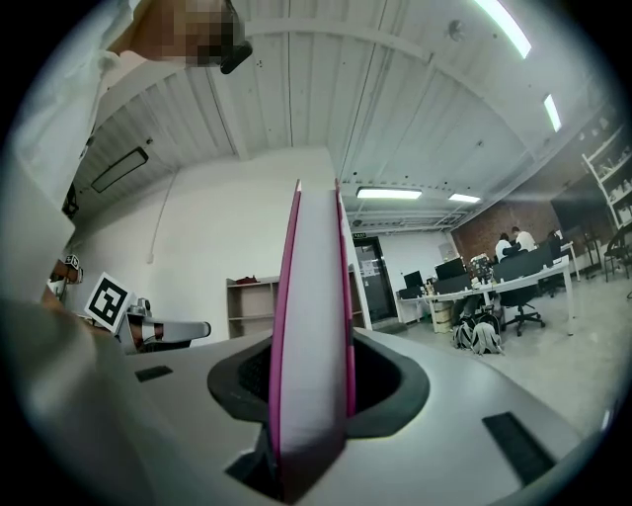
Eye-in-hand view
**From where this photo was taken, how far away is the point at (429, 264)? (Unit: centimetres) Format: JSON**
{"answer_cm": 428.9}

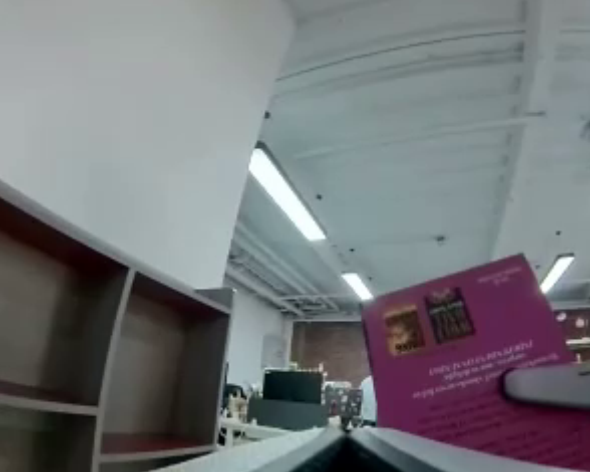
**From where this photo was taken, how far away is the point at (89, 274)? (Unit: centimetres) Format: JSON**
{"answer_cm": 50.6}

